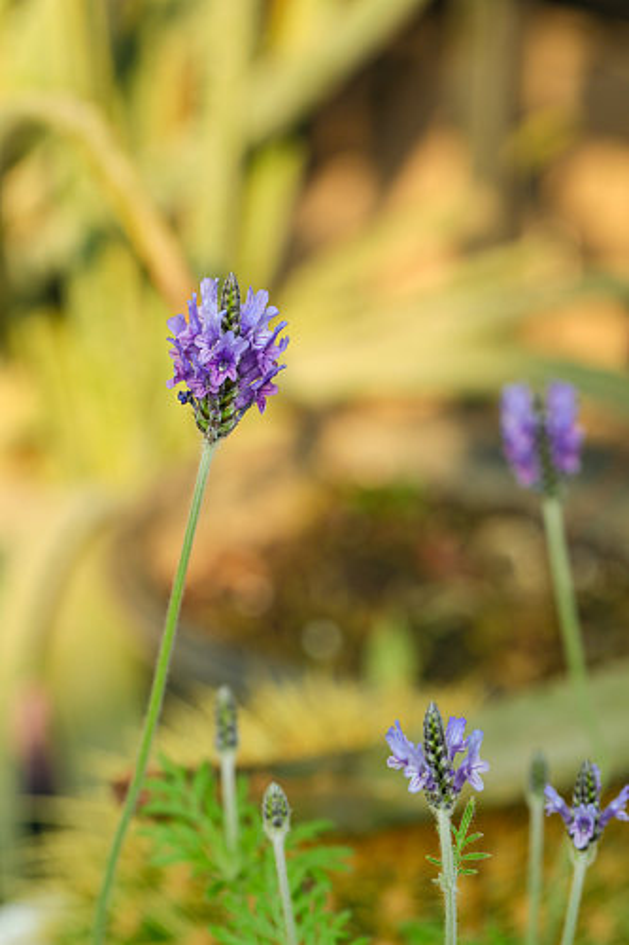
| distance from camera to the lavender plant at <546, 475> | 0.50 m |
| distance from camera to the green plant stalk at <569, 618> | 0.51 m |
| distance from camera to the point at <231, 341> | 0.37 m |
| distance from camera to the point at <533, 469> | 0.50 m |
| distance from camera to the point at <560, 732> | 0.57 m |
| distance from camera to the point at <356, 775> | 0.57 m |
